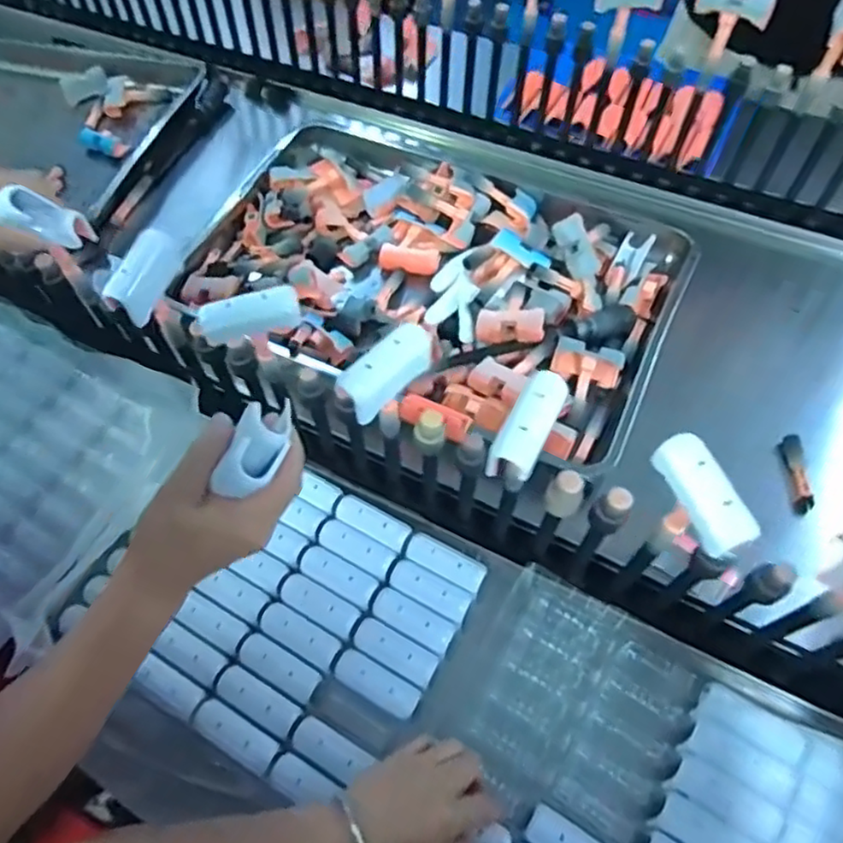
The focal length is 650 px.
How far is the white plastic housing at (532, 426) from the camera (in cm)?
44.8
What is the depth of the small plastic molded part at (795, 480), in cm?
68.7
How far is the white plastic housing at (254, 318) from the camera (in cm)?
51.1
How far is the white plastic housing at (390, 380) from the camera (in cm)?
48.1
